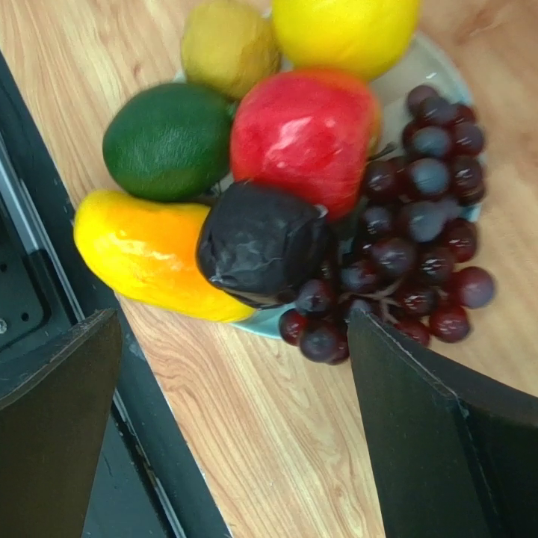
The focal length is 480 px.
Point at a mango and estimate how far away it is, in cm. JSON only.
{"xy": [139, 252], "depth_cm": 25.8}
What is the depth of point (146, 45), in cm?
34.1
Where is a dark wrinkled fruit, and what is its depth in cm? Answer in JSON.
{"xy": [263, 240], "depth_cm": 20.9}
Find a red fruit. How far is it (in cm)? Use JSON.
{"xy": [304, 124], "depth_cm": 22.0}
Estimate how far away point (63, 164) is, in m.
0.350
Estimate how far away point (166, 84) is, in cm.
26.4
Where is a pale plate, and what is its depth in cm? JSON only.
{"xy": [436, 69], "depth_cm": 28.1}
